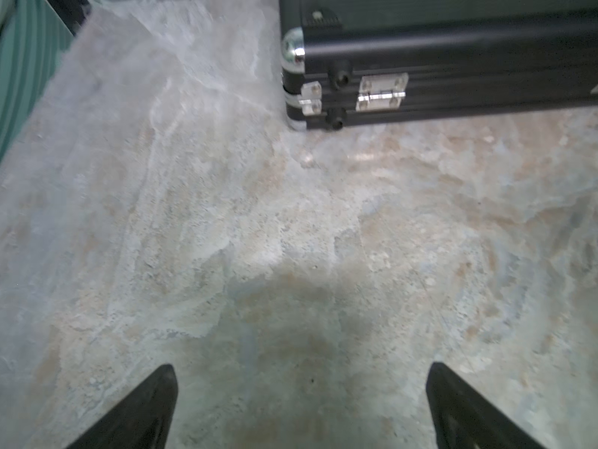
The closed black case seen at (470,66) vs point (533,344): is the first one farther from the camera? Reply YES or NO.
YES

